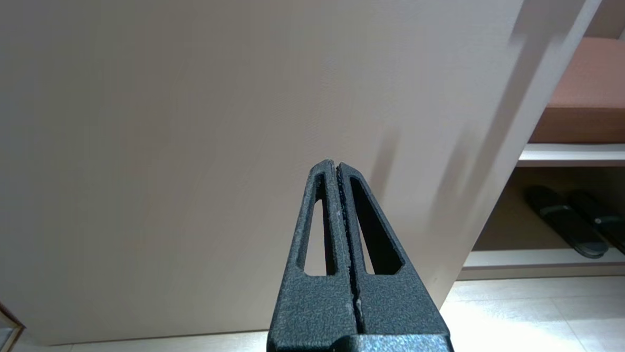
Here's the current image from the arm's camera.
true distance the spot at (103, 220) to the spot at (432, 105): 55.0 cm.
depth of the spot at (482, 145): 54.5 cm.
est. distance the spot at (482, 145) to the spot at (15, 210): 74.8 cm.
the spot at (232, 344) distance to camera: 80.5 cm.
the spot at (579, 282) range from camera: 98.7 cm.
